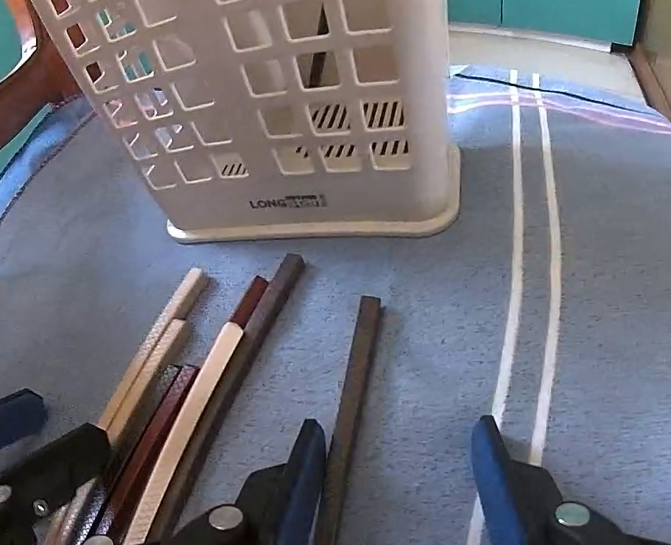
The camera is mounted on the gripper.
- Does the black chopstick seen at (317, 70) sit beyond the 10 inches mark from the camera? True or false?
- false
- Does the white slotted utensil basket seen at (278, 59) sit beyond the 9 inches mark from the camera? True or false?
- false
- Does the blue cloth seen at (630, 318) sit beyond the 3 inches mark from the camera? True or false?
- true
- Does pixel (594, 357) sit beyond the 7 inches mark from the camera? True or false?
- false
- Does pixel (259, 94) sit beyond the 10 inches mark from the camera? True or false?
- false
- Does pixel (326, 296) sit beyond the 3 inches mark from the camera? True or false?
- true
- Which has the lower depth value, pixel (188, 301) or pixel (466, 118)? Tell me briefly.
- I'd say pixel (188, 301).
- Depth of pixel (57, 364) from the viewer in inches? A rough figure will do. Tell me briefly.
- Maybe 7 inches.
